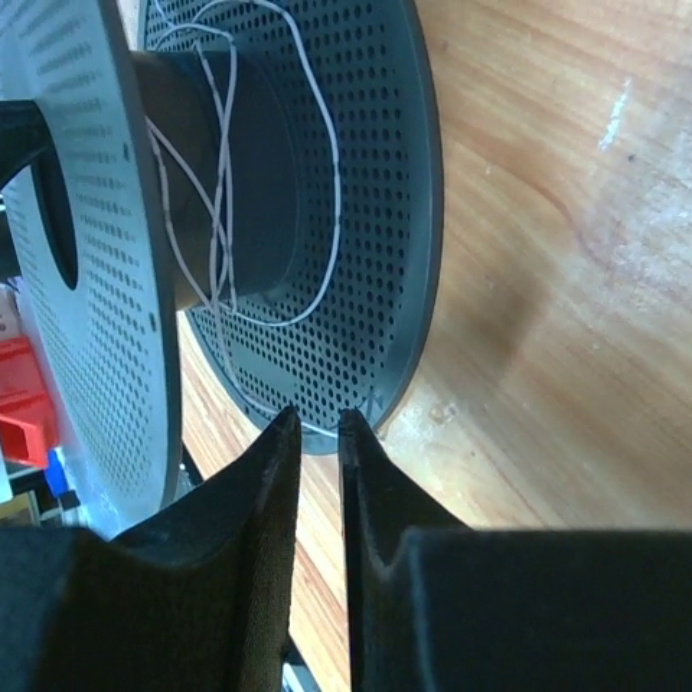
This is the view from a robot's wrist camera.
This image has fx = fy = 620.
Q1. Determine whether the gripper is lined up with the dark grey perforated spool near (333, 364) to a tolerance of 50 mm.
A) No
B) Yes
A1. B)

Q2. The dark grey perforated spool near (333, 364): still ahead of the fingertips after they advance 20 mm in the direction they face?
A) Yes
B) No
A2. A)

